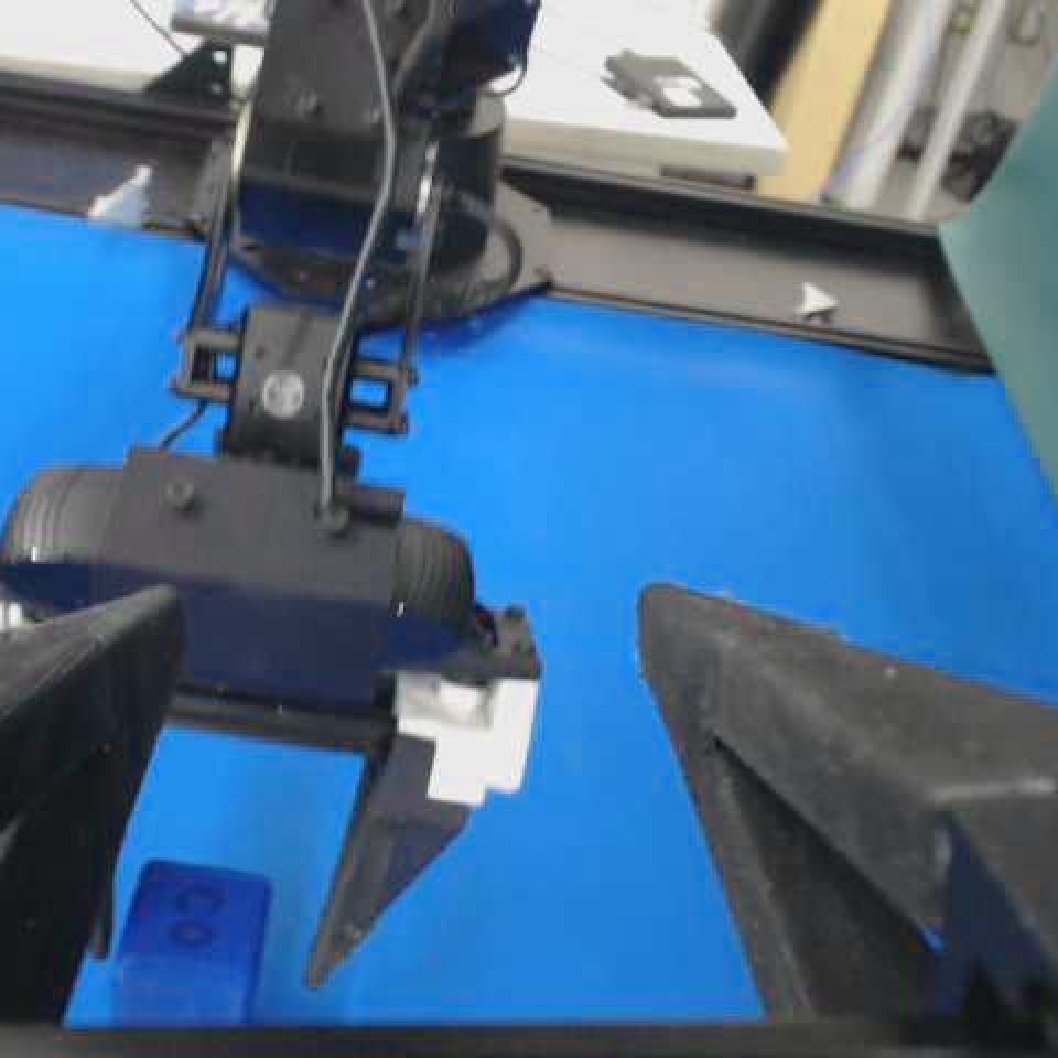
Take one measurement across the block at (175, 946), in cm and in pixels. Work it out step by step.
Actual span ≈ 3.5 cm
Edge pixels: (123, 939), (258, 958)
Apparent span = √((258 - 123)² + (958 - 939)²) = 136 px
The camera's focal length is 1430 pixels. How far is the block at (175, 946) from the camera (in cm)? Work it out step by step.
Depth = focal length × actual span / apparent span = 1430 × 3.5 / 136 = 36.8 cm
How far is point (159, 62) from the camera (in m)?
1.044
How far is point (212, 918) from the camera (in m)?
0.377
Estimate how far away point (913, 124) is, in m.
3.069
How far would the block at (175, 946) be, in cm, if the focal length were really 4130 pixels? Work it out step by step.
Depth = focal length × actual span / apparent span = 4130 × 3.5 / 136 = 106.3 cm
